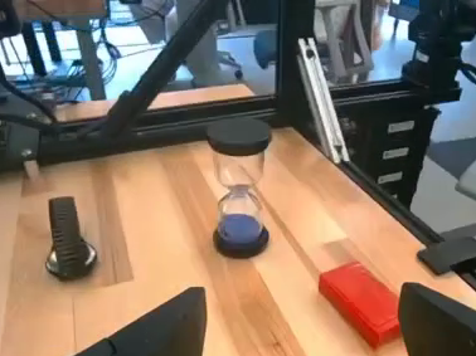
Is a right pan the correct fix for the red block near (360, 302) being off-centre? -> Yes.
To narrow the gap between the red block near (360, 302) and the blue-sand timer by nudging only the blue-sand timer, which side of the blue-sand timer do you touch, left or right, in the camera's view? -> Left.
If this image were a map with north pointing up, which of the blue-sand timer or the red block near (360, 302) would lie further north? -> The blue-sand timer.
